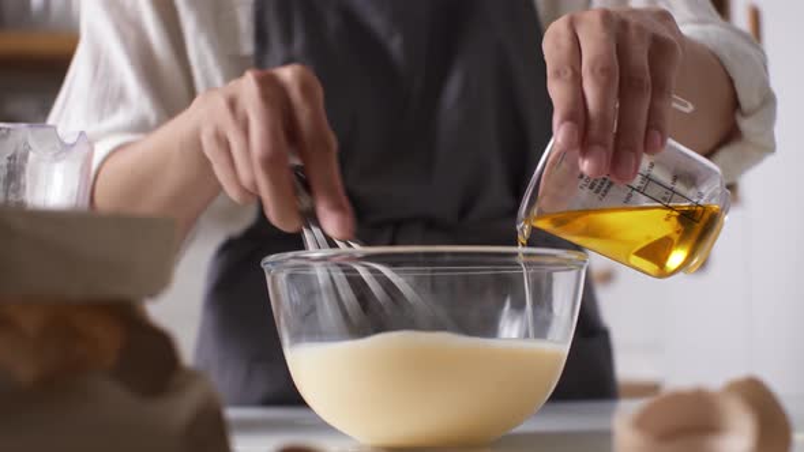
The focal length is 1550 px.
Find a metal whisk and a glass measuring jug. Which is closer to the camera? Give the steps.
Metal whisk: pixel (363, 268), depth ≈ 74.2 cm
Glass measuring jug: pixel (631, 210), depth ≈ 88.6 cm
Comparison: 74.2 < 88.6
Closer: metal whisk
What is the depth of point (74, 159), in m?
0.854
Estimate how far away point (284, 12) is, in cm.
128.1
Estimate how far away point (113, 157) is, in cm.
117.0
